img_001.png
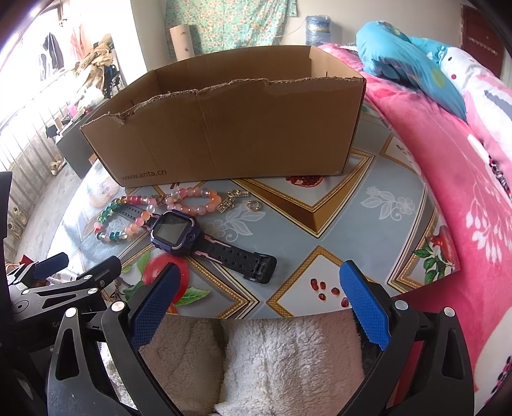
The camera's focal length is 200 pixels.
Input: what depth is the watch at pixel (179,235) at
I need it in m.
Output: around 0.186 metres
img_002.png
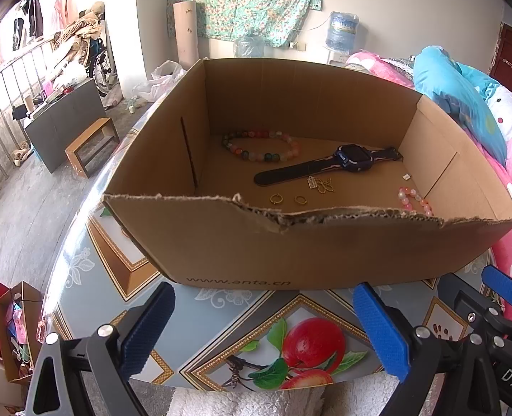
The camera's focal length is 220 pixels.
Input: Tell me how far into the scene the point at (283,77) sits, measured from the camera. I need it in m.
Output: around 0.237 metres
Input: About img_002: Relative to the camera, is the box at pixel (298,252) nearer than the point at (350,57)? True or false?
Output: true
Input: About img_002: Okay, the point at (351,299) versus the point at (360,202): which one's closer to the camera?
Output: the point at (351,299)
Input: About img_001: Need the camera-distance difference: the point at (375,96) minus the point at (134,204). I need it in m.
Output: around 0.106 metres
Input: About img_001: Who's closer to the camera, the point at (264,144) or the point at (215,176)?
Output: the point at (264,144)
